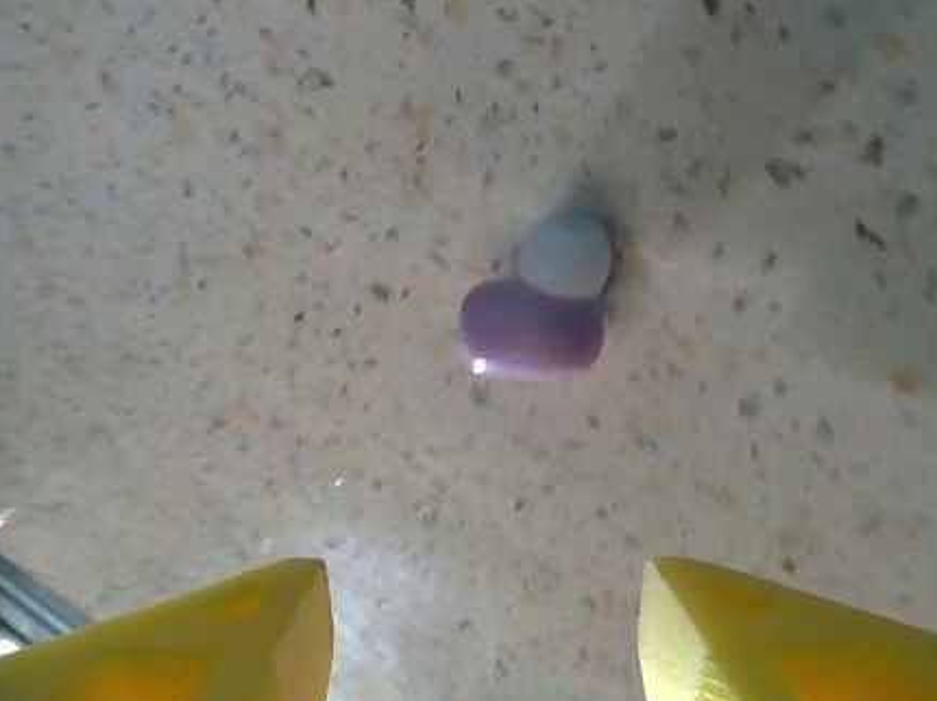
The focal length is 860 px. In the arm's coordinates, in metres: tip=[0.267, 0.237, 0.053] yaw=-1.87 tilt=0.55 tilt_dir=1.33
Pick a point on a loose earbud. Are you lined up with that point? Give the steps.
Loose earbud: at (534, 329)
Spot straight below the gripper: (637, 399)
Error right in the picture ≈ -0.011 m
Error up in the picture ≈ 0.015 m
Picture right, in the arm's axes = (cos(yaw), sin(yaw)) = (cos(-1.87), sin(-1.87)) = (-0.295, -0.956)
Picture up, in the arm's axes = (-sin(yaw), cos(yaw)) = (0.956, -0.295)
Move = error right · picture right + error up · picture up = -0.011 · (-0.295, -0.956) + 0.015 · (0.956, -0.295) = (0.018, 0.006) m
Goal = tip + move = (0.267, 0.237) + (0.018, 0.006) = (0.285, 0.243) m
Distance to move = √(0.018² + 0.006²) = 0.019 m
Lined up (within 0.02 m)? 0.019 < 0.02, so yes
